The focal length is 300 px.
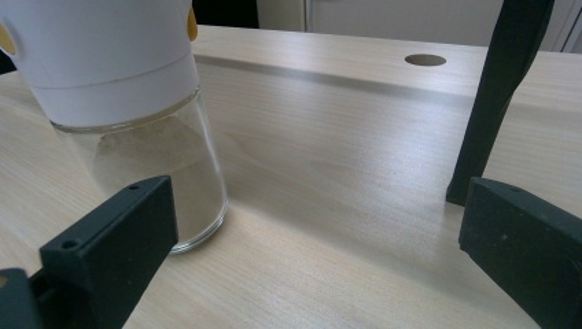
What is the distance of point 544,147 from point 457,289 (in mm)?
169

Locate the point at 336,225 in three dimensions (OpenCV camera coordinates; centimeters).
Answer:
(2.9, 3.6, 18.2)

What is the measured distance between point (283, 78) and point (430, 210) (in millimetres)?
255

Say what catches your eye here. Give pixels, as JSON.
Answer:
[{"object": "shaker", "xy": [124, 103]}]

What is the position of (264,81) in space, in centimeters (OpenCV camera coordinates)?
(-3.2, -10.6, 37.4)

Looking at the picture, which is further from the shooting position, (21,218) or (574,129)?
(574,129)

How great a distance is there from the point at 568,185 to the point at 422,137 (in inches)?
3.95

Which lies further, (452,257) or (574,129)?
(574,129)

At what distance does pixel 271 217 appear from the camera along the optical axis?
19.0 centimetres

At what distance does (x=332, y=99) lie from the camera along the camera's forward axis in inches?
12.71

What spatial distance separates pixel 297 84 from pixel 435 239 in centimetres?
24.8

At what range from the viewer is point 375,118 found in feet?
0.935

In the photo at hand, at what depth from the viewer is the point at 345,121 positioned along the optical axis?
0.283m

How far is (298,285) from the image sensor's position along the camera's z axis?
15.2cm

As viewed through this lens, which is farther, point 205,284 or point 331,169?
point 331,169

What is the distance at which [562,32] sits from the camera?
1.194 metres

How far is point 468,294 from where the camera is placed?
14.4cm

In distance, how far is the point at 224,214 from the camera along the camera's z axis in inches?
7.47
